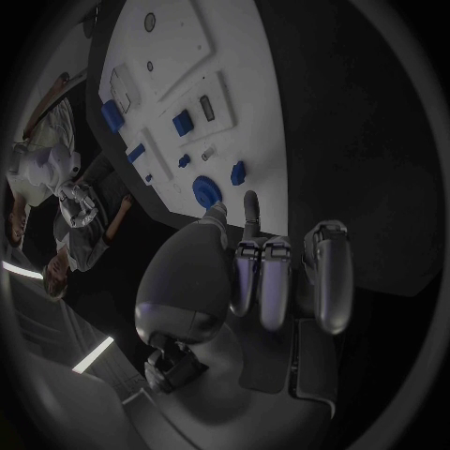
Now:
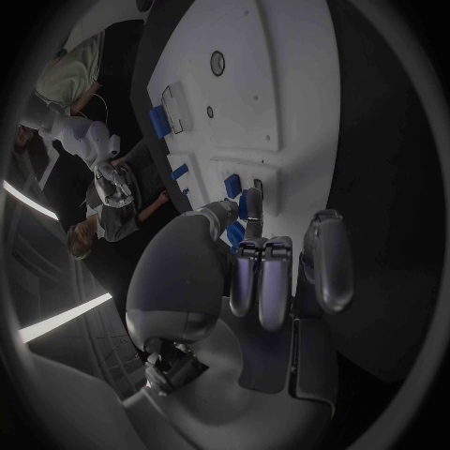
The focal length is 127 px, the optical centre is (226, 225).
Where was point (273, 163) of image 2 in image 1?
[212, 70]
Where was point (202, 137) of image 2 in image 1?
[149, 102]
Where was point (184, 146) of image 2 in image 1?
[137, 127]
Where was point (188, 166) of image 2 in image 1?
[144, 144]
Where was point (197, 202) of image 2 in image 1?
[163, 185]
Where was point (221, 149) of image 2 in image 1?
[167, 98]
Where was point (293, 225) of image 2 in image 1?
[254, 126]
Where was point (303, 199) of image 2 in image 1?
[251, 86]
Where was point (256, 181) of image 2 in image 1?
[202, 99]
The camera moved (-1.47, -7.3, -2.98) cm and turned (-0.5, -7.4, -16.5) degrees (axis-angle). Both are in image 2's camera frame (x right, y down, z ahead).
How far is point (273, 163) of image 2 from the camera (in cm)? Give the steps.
Same point in image 1: (212, 70)
Lens distortion: too large to triangulate
Estimated depth ≈ 12.3 cm
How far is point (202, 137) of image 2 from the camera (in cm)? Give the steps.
Same point in image 1: (149, 102)
Lens distortion: too large to triangulate
Estimated depth ≈ 18.8 cm
